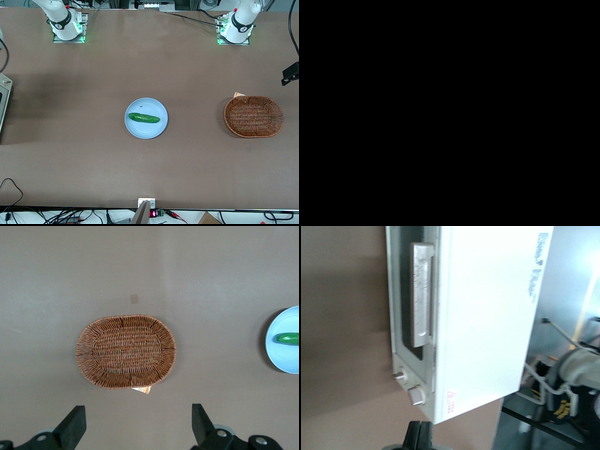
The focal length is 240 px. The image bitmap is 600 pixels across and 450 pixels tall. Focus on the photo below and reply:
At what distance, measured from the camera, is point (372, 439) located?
0.580 metres

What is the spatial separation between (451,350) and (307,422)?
13.96 inches

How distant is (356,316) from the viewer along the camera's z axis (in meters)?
0.454

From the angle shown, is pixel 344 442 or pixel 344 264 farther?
pixel 344 442

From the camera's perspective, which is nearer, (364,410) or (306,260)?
(306,260)

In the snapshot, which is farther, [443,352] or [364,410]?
[364,410]

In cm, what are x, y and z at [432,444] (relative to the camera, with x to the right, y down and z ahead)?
(-0.9, 5.4, 11.6)

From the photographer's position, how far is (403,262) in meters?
0.389

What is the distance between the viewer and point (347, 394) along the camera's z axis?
19.63 inches

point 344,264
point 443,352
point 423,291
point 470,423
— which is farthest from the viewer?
point 470,423

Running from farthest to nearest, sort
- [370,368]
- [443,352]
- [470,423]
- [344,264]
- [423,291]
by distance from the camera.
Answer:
[470,423] → [370,368] → [344,264] → [443,352] → [423,291]

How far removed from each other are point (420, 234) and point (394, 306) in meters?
0.169

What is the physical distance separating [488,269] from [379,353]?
0.301 m

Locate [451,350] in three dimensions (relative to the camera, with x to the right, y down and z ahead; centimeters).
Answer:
(0.1, 1.8, 34.9)

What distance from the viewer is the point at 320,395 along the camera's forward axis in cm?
46.4

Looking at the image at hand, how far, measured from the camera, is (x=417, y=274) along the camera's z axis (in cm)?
29.2

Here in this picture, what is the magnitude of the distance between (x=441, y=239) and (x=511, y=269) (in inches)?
5.02

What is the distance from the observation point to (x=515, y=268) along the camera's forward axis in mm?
362

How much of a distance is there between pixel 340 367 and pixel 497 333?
1.043 feet

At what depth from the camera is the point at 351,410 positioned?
1.700 ft

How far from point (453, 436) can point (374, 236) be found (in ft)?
2.084

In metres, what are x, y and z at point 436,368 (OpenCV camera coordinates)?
(-0.021, 0.045, 0.351)

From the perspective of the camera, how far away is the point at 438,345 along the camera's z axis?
33.4 centimetres
